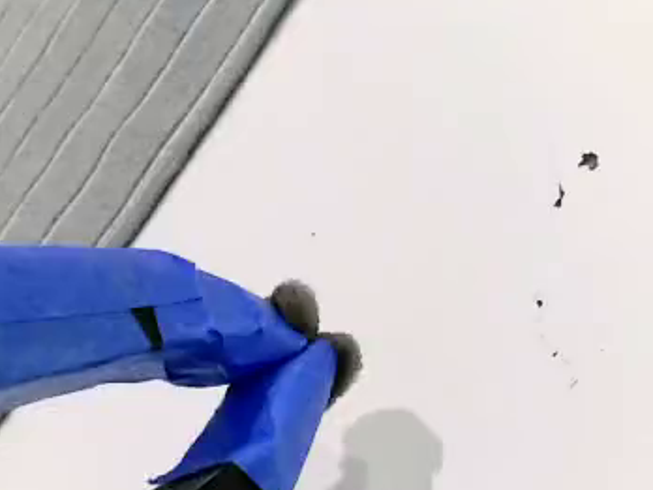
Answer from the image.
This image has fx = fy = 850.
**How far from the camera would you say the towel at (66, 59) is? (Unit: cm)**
30.5 cm

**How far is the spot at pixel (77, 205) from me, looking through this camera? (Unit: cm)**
26.2 cm

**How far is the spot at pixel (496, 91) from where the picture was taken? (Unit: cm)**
18.4 cm

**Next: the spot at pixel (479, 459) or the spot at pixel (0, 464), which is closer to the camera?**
the spot at pixel (479, 459)

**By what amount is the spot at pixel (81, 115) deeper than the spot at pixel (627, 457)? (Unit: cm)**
15.0 cm

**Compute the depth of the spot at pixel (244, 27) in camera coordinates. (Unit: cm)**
25.3 cm

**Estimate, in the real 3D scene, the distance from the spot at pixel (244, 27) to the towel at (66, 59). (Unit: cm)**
8.5 cm

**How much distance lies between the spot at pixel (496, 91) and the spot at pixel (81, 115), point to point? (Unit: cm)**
15.4 cm

